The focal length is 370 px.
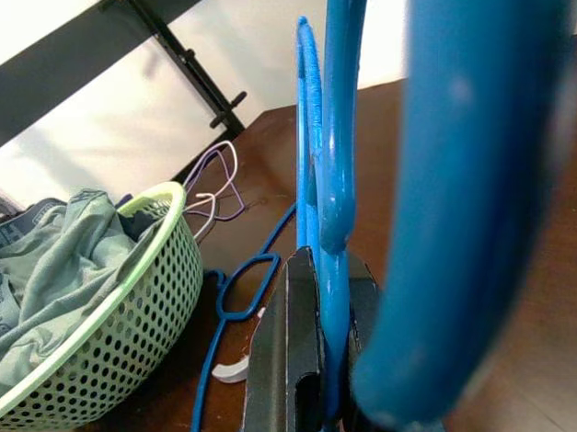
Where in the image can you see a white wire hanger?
(217, 182)

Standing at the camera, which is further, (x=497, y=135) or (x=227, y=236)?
(x=227, y=236)

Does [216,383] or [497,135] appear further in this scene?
[216,383]

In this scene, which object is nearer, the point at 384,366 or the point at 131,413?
the point at 384,366

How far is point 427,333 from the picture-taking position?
65 millimetres

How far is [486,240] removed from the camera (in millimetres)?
63

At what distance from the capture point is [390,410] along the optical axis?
68mm

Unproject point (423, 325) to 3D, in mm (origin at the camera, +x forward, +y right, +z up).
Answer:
(65, 24, -19)

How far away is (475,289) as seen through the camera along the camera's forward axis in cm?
6.3

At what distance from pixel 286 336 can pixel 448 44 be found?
6.1 cm

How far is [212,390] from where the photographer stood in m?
0.303

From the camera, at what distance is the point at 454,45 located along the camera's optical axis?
6.5 cm

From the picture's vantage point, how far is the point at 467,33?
6.4cm

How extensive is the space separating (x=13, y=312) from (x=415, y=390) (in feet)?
1.324

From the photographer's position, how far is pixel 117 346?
28.5 cm

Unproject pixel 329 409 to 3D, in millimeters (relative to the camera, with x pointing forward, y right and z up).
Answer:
(74, 8, -38)

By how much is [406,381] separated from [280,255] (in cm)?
32.2
